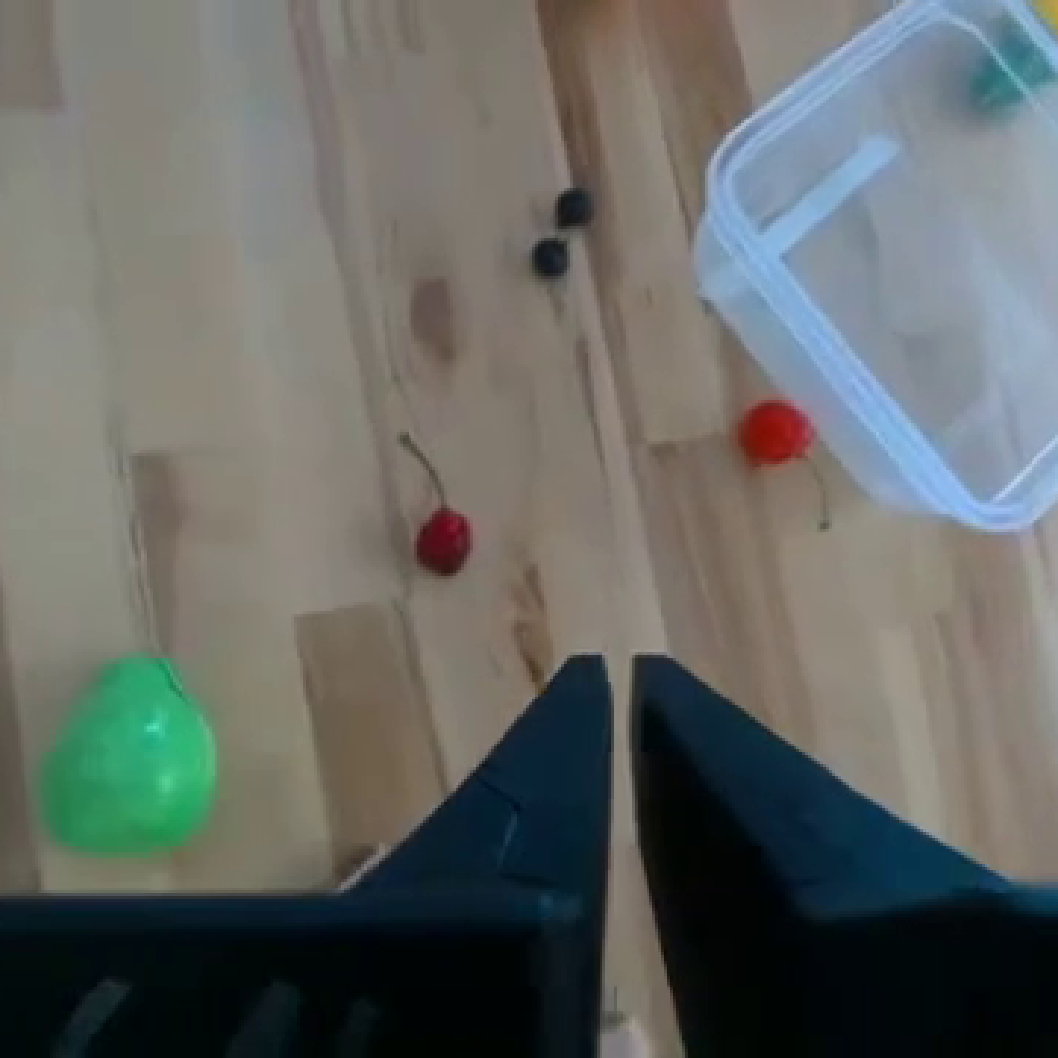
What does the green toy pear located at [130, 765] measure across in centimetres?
4.5 centimeters.
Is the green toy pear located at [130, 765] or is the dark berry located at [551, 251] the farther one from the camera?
The dark berry.
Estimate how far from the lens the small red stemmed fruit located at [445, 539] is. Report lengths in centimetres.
33.8 centimeters.
